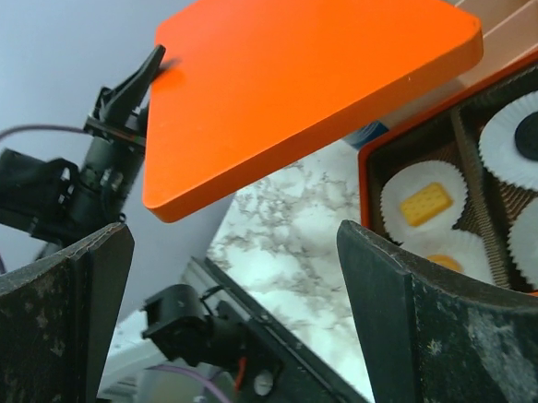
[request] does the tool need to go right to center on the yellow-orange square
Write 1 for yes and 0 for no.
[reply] 1
